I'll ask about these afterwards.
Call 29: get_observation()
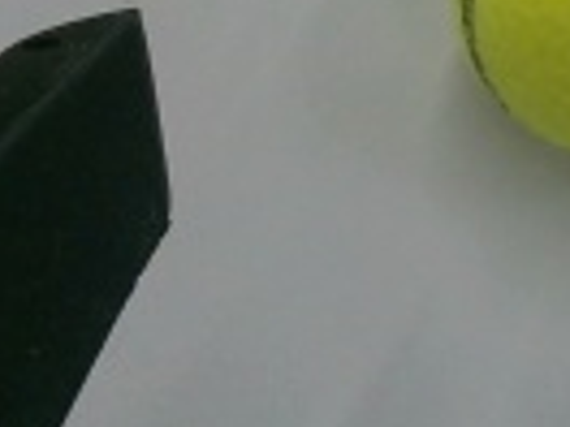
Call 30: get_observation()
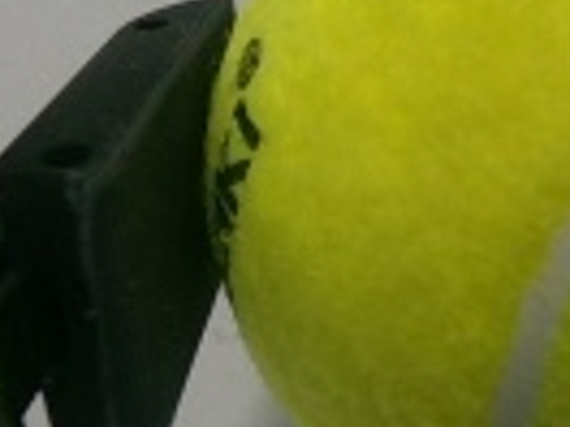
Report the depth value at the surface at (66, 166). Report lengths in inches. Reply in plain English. Maybe 3.2 inches.
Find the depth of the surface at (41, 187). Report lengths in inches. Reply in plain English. About 3.0 inches from the camera.
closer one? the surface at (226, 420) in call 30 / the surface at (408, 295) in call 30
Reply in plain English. Looks like the surface at (408, 295) in call 30.
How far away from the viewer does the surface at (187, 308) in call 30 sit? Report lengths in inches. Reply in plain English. The surface at (187, 308) in call 30 sits about 3.7 inches away.
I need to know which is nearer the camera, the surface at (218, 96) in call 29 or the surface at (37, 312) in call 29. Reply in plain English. Looks like the surface at (37, 312) in call 29.
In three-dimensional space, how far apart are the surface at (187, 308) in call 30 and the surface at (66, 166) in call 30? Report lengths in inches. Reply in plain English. roughly 0.8 inches
